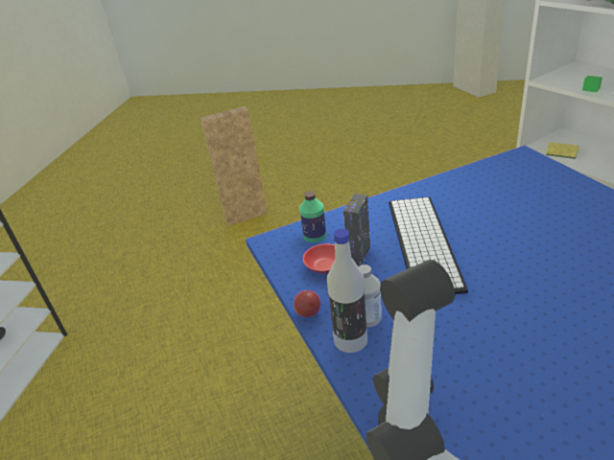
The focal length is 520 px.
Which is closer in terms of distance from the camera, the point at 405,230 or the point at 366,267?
the point at 366,267

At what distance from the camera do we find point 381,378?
88.0 cm

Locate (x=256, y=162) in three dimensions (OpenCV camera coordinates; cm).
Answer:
(-28.2, -37.9, 289.7)

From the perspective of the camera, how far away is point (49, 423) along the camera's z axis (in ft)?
6.649

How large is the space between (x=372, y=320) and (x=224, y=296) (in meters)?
1.449

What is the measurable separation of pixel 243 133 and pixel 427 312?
222.0 cm

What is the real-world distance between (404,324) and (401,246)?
721 mm

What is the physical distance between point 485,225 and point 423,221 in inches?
6.89

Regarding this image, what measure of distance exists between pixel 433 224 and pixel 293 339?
3.291 ft

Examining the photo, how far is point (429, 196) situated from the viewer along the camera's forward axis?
5.349 ft

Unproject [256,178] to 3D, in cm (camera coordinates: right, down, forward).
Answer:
(-28.7, -29.3, 294.9)

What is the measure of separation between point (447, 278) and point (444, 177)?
3.467 ft

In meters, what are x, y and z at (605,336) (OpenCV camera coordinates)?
(0.640, 0.229, 1.106)

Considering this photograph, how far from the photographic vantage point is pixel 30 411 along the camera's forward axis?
2083 mm

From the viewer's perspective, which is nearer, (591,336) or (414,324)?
(414,324)

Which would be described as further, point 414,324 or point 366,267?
point 366,267

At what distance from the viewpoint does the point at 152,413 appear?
201.0 cm

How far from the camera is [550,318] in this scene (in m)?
1.164

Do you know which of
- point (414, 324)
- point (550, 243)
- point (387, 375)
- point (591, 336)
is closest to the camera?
point (414, 324)

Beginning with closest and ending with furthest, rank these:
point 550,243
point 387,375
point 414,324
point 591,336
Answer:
1. point 414,324
2. point 387,375
3. point 591,336
4. point 550,243

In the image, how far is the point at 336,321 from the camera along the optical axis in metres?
1.109

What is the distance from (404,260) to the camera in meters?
1.378

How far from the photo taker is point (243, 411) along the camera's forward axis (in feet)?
6.465
